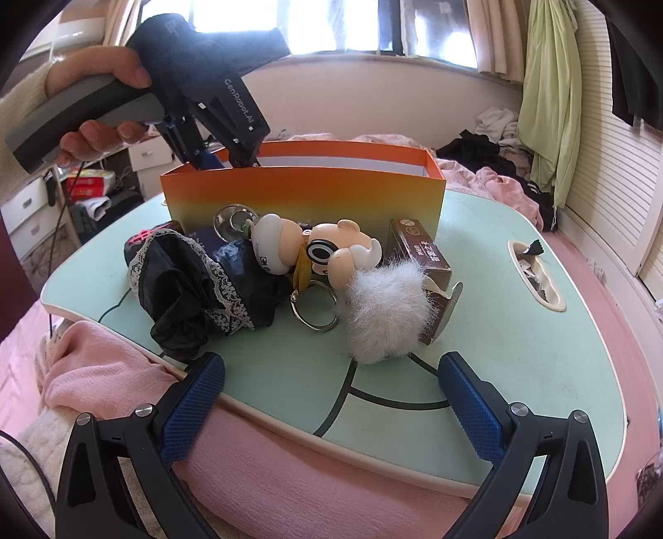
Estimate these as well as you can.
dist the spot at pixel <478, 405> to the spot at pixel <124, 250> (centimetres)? 24.9 cm.
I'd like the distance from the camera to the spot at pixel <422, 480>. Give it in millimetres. 71 mm.
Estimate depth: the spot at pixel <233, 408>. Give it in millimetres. 97 mm.
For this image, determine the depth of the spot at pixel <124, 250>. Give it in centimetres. 16.0 cm.
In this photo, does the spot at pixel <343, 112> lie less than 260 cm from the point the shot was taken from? Yes.
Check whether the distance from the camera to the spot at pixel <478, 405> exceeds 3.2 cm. Yes.
